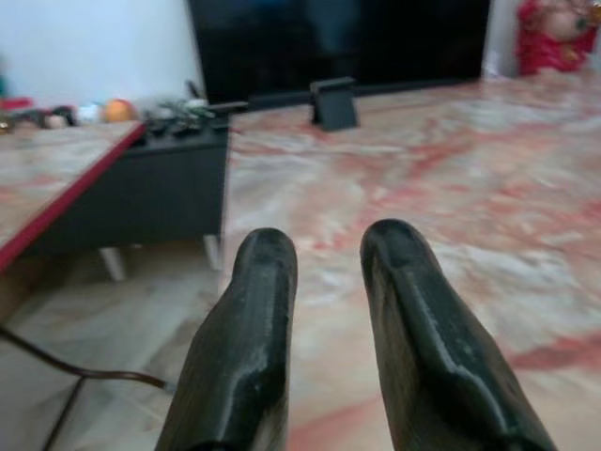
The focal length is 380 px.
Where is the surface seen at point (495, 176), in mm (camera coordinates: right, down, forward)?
(222, -59, 439)

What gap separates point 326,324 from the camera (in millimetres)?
261

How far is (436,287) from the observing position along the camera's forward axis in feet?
0.23

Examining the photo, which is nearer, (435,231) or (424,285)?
(424,285)

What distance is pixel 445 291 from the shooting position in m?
0.07

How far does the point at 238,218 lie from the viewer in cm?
40.7

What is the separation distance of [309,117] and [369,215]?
433 millimetres

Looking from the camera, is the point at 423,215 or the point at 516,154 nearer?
the point at 423,215

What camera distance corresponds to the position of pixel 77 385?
0.94m

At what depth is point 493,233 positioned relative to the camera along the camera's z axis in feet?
1.11

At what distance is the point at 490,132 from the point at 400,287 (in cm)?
58.7

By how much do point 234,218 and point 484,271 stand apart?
24.8 cm

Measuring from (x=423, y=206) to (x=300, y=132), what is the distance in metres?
0.35

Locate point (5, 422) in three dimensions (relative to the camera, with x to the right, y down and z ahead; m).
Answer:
(-0.820, 0.532, 1.035)

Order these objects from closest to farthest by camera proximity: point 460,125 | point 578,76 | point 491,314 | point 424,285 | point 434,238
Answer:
point 424,285 → point 491,314 → point 434,238 → point 460,125 → point 578,76

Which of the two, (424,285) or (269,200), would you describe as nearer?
(424,285)

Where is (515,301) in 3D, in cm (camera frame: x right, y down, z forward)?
(14.6, 5.1, 26.3)

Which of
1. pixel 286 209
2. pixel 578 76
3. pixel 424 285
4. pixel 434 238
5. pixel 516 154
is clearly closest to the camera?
pixel 424 285

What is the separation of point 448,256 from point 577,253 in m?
0.10

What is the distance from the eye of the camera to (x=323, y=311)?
0.27 m

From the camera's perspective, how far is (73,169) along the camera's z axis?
23.51 inches

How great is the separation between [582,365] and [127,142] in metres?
0.83

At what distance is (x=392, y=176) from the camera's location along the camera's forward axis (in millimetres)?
469
